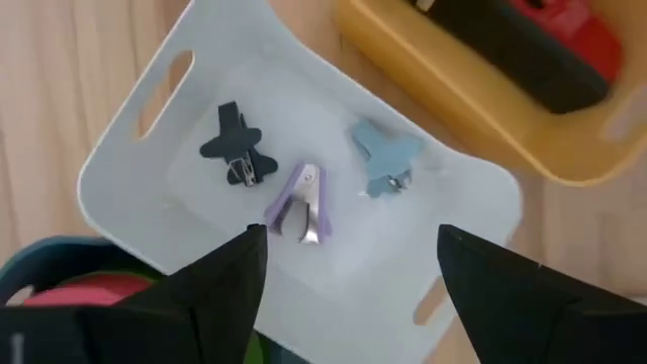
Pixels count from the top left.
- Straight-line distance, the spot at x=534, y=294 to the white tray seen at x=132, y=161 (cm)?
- 19.3 cm
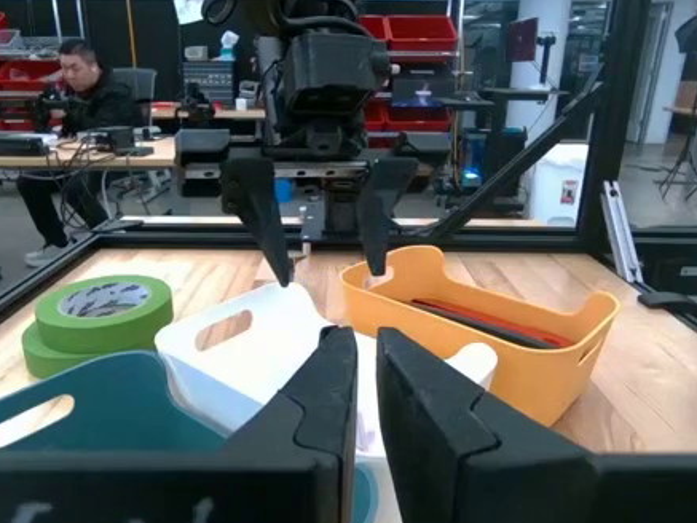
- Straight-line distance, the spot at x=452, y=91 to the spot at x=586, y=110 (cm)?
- 338.8 cm
